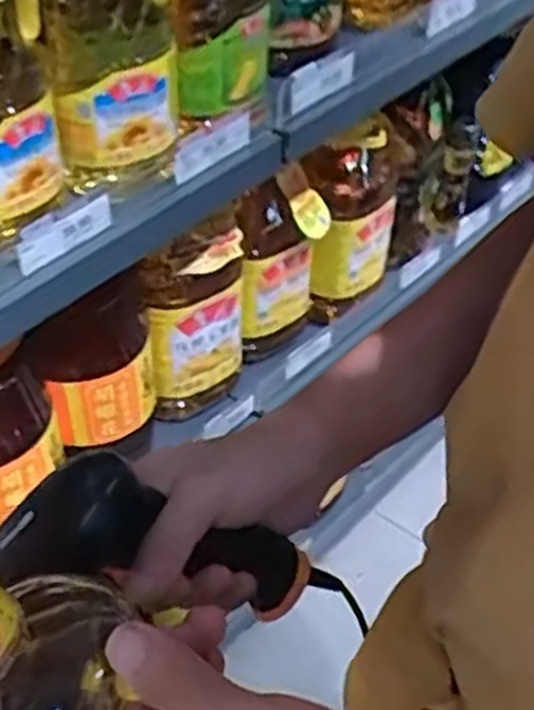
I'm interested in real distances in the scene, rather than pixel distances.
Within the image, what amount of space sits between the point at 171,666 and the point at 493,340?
0.669ft

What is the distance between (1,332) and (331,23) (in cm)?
51.4

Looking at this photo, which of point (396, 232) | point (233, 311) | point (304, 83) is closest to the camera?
point (304, 83)

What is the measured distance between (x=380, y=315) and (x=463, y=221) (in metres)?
0.217

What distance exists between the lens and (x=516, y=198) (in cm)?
147.0

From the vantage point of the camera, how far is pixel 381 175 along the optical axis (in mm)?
1182

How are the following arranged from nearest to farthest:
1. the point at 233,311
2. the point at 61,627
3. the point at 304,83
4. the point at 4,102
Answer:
the point at 61,627 → the point at 4,102 → the point at 304,83 → the point at 233,311

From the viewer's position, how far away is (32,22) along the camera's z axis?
2.250 ft

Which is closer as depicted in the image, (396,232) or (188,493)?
(188,493)

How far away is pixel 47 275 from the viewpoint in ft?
2.322

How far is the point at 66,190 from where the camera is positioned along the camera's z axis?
74.8 cm

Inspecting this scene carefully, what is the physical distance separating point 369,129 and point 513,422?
2.707 ft

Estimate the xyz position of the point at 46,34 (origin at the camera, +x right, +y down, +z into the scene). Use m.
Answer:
(-0.176, -0.248, 0.707)

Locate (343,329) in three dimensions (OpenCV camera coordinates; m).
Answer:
(0.106, -0.031, 1.235)

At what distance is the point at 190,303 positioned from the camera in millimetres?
995

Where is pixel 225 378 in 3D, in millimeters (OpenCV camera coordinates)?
(-56, 33, 1117)

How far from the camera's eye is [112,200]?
2.466 feet

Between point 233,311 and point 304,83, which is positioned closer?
point 304,83

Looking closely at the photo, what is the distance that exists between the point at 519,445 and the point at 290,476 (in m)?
0.112

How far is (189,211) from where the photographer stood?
0.830m

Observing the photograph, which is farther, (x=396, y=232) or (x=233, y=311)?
(x=396, y=232)

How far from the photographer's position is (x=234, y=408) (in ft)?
3.646

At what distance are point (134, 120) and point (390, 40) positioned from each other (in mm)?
373
